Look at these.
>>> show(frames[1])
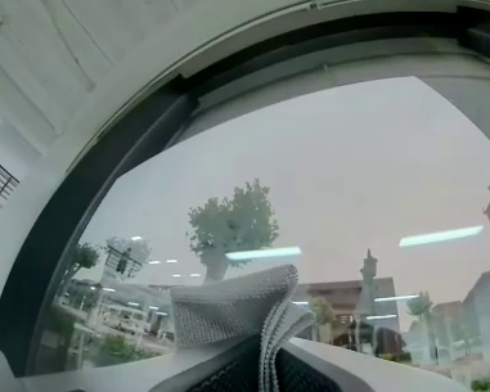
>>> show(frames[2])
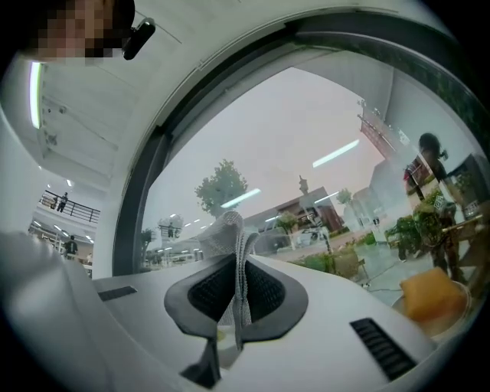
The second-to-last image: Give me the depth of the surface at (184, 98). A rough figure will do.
Looks like 47 inches.
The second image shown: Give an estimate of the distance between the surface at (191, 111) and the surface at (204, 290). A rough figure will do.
Roughly 54 inches in a straight line.
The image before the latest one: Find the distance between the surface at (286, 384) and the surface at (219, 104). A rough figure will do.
About 53 inches.
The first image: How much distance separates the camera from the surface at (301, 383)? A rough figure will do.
Estimated at 3 inches.
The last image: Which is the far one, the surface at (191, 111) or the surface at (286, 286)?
The surface at (191, 111) is farther.
